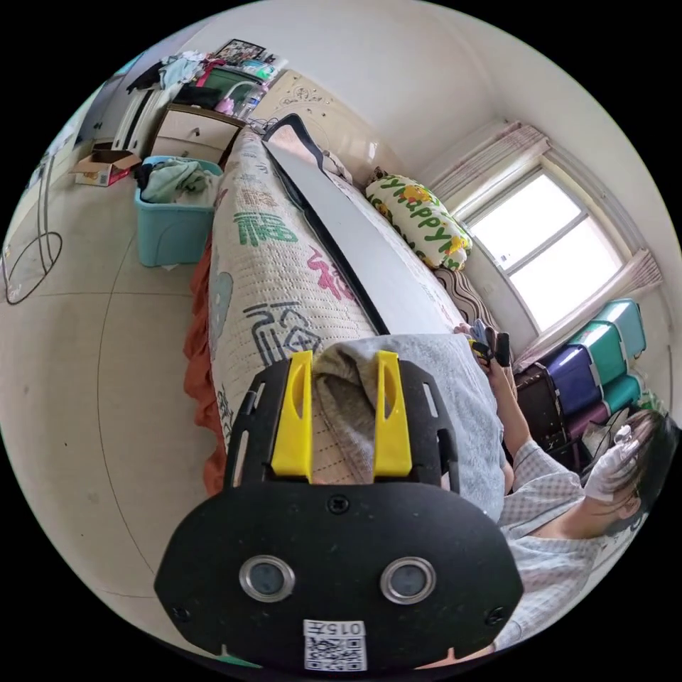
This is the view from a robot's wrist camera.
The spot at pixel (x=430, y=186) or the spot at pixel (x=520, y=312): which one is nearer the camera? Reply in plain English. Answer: The closer one is the spot at pixel (x=520, y=312).
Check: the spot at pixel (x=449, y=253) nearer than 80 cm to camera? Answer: No.
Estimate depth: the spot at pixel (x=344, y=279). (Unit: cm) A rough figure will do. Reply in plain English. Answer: Its depth is about 37 cm.
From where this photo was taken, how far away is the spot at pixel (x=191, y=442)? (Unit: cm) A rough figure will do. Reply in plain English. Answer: It's about 50 cm away.
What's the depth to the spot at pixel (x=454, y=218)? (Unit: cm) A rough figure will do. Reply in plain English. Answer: Estimated at 203 cm.
